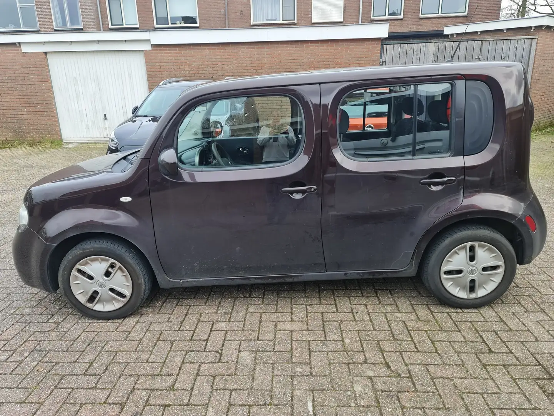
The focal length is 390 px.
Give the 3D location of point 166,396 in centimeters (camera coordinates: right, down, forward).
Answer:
(-67, 115, 241)

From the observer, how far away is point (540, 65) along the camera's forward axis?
11445mm

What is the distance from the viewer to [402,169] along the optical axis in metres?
2.92

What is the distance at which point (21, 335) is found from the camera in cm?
306

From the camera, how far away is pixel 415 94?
9.46 feet

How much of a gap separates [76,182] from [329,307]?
88.8 inches

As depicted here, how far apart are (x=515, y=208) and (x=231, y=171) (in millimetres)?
2162

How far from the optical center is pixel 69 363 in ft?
8.96

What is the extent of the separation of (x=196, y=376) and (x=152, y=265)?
0.98m

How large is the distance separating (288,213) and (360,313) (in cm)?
101

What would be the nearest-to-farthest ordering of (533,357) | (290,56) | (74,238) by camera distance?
(533,357)
(74,238)
(290,56)

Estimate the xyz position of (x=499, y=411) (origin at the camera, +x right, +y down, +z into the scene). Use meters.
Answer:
(1.25, 1.14, 2.21)

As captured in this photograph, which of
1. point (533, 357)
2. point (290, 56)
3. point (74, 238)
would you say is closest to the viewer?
point (533, 357)

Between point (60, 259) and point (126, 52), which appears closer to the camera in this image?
point (60, 259)

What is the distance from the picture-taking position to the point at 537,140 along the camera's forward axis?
36.5 ft

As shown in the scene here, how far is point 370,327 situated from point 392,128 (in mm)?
1507

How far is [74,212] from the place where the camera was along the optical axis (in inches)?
119

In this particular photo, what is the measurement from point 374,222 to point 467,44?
36.2ft

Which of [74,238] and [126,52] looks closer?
[74,238]

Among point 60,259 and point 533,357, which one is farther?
point 60,259

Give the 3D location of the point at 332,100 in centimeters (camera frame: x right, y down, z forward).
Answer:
(41, -78, 288)

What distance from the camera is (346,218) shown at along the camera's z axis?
3.02m

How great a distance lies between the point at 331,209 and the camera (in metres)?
3.00
